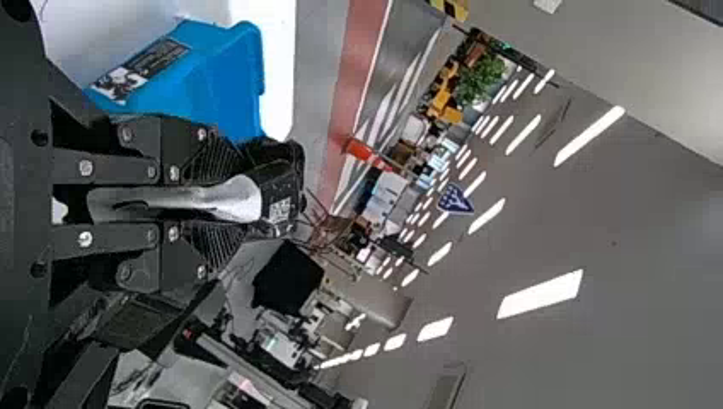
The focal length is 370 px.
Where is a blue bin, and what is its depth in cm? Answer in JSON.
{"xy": [208, 82], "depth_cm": 46.1}
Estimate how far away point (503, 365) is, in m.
3.405
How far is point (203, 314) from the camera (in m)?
2.437
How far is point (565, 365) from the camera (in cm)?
272.5
